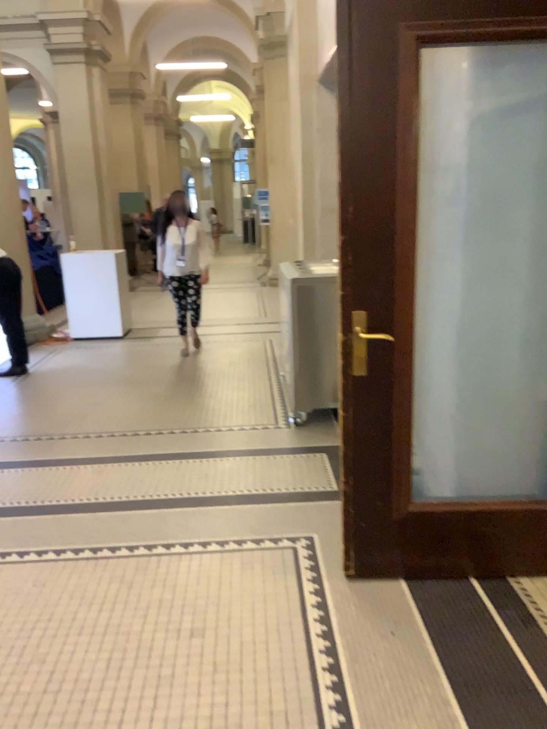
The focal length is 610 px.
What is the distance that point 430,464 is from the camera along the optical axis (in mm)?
2953

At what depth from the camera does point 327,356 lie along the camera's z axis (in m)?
4.02

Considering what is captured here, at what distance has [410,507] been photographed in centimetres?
233

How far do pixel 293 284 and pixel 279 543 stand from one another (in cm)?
180

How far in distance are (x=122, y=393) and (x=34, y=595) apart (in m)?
2.63

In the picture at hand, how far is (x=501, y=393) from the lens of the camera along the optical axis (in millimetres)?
2490

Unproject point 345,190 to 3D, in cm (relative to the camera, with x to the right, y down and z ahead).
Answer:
(26, -59, 218)

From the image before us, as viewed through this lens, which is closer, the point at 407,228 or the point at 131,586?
the point at 407,228

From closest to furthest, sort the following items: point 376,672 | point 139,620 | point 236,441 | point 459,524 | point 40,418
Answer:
1. point 376,672
2. point 139,620
3. point 459,524
4. point 236,441
5. point 40,418

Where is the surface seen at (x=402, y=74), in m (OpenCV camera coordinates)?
(0.41, -0.90, 1.95)

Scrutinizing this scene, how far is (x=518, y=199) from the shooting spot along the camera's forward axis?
2.31m

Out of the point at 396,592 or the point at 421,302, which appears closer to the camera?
the point at 396,592

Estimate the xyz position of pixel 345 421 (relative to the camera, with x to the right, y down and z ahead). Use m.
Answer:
(0.28, 0.25, 2.32)

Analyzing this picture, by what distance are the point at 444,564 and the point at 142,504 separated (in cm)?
150

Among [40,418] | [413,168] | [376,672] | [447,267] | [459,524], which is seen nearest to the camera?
[376,672]

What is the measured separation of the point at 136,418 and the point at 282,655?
2.57m

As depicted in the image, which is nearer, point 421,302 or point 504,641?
point 504,641

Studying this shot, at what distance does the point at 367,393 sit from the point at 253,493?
1182 mm

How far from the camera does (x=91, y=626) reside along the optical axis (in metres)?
2.19

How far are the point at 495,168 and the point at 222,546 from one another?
191 cm

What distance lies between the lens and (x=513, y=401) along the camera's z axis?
2.48 m

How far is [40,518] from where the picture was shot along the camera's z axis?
296 cm

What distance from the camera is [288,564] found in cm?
254
